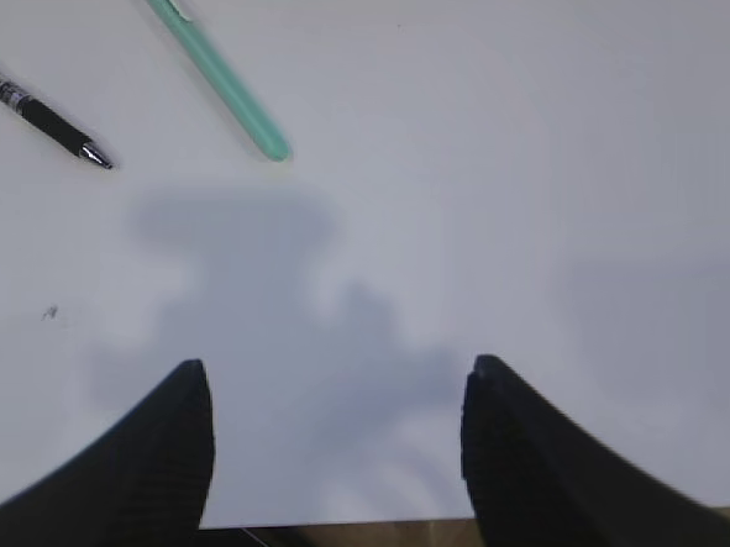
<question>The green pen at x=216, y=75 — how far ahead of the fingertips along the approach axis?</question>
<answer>0.219 metres</answer>
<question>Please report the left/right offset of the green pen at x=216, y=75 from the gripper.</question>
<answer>0.055 metres to the left</answer>
